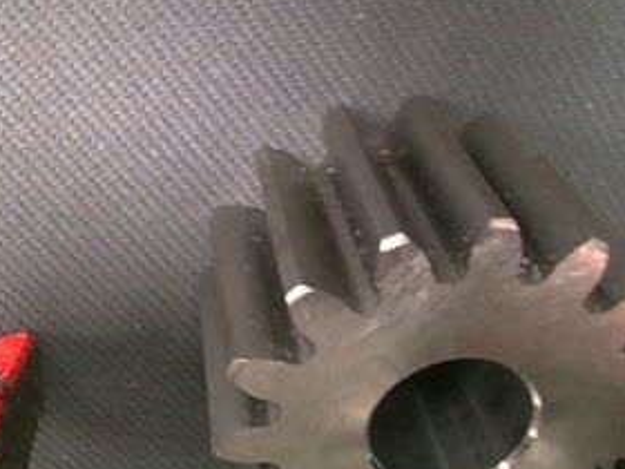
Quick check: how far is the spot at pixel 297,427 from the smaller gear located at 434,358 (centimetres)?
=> 1.3cm
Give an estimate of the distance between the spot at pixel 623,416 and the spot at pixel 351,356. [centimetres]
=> 2.4cm
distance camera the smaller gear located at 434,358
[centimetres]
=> 7.6cm
